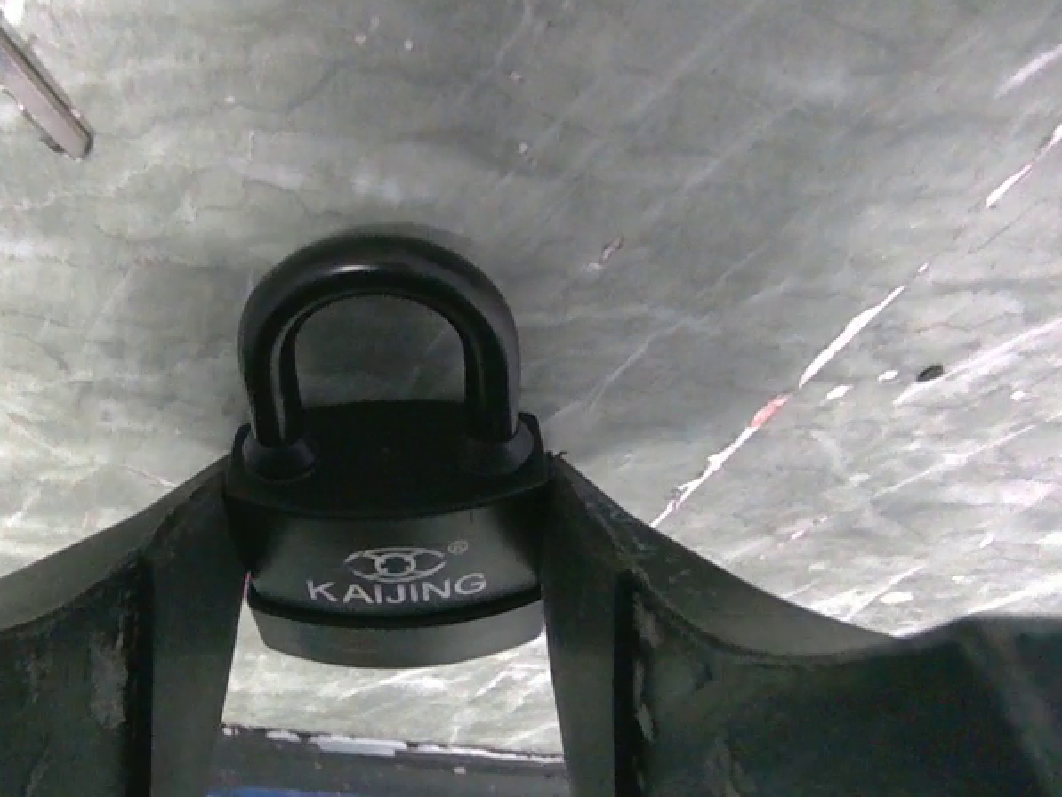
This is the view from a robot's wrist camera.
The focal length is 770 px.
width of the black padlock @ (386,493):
51 millimetres
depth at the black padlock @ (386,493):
120 millimetres
